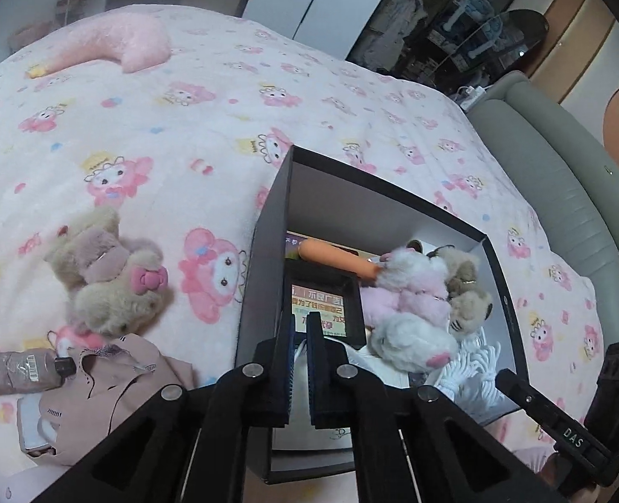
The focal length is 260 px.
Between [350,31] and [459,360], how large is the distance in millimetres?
1904

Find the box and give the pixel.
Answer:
(264, 247)

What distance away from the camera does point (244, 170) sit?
0.299 m

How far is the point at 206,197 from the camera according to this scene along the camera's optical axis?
25.7 centimetres

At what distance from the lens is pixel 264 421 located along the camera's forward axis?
64 mm

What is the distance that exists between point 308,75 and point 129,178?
57.6 centimetres

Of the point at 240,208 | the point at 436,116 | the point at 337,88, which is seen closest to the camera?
the point at 240,208

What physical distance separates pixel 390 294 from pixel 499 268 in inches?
7.62

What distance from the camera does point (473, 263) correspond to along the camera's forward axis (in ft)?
0.847

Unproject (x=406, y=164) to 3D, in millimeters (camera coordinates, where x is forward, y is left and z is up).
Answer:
(497, -202, 181)

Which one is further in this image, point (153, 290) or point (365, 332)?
point (365, 332)

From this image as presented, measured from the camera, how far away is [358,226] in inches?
11.53

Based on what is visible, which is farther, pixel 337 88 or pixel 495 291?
pixel 337 88

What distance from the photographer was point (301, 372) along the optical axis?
16.4 centimetres

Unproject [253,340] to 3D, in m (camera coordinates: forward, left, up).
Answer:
(0.155, 0.035, -0.056)

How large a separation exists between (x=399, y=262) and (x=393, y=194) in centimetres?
8.1

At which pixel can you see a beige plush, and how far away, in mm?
(108, 273), 141 mm

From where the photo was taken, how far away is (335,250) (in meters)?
0.237

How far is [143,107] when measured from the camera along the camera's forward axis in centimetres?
28.8
